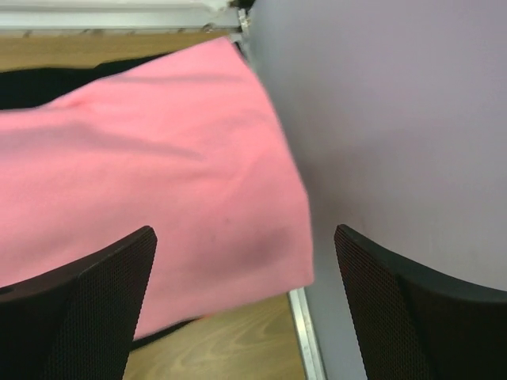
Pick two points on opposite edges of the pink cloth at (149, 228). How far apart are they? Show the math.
True span ≈ 17.3 cm
Opposite edges: (101, 79), (179, 320)
Span in the image = √((179 - 101)² + (320 - 79)²) = 253 px
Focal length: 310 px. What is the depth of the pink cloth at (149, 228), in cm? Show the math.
Distance = focal length × true span / span in the image = 310 × 17.3 / 253 = 21.2 cm
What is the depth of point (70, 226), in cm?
19.1
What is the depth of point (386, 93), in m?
0.208
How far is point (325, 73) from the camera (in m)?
0.261
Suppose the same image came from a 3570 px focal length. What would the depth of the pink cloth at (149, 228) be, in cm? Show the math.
Distance = focal length × true span / span in the image = 3570 × 17.3 / 253 = 244.1 cm
